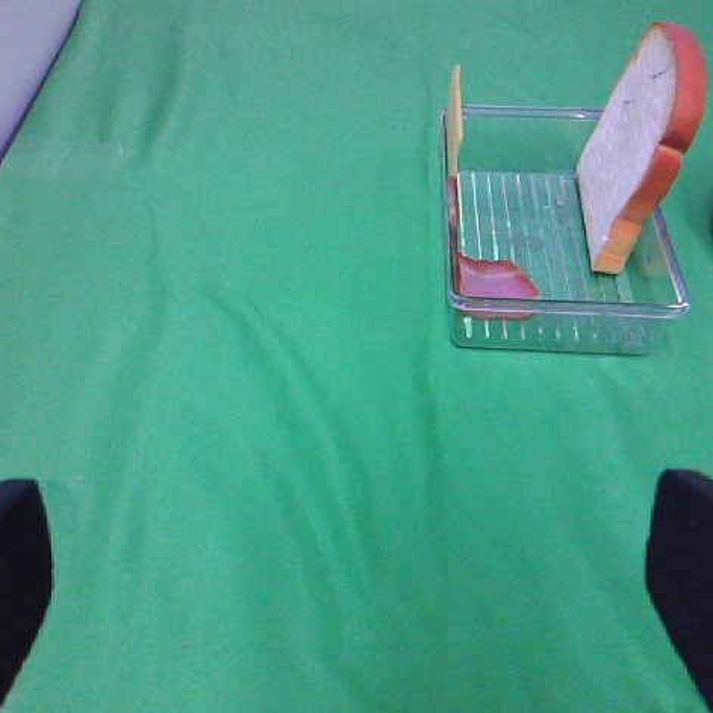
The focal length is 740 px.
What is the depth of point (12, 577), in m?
0.107
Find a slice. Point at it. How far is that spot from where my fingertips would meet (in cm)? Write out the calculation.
Where the fingertips would meet: pixel (347, 526), depth ≈ 12.1 cm
Slice: pixel (628, 167), depth ≈ 46.0 cm
Ahead = object depth - fingertip depth = 46.0 - 12.1 = 33.9 cm
Right of the fingertips ≈ 17.2 cm
Down from the fingertips ≈ -13.1 cm
Distance = √(ahead² + right² + down²) = √(33.9² + 17.2² + (-13.1)²) = 40.2 cm
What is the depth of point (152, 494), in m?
0.393
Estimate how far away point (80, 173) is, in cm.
56.1
